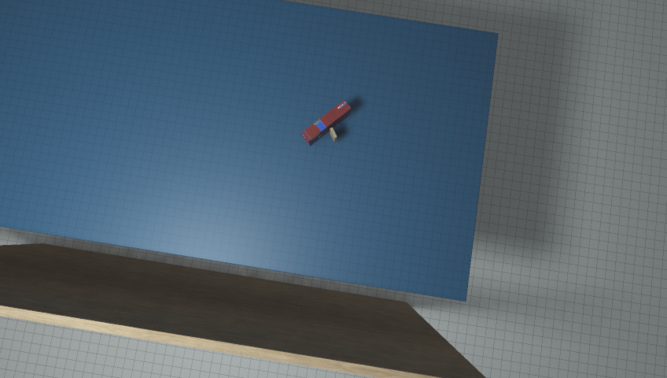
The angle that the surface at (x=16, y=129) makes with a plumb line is 90 degrees.
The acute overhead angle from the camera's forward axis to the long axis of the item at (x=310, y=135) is 49 degrees.
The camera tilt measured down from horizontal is 84 degrees.
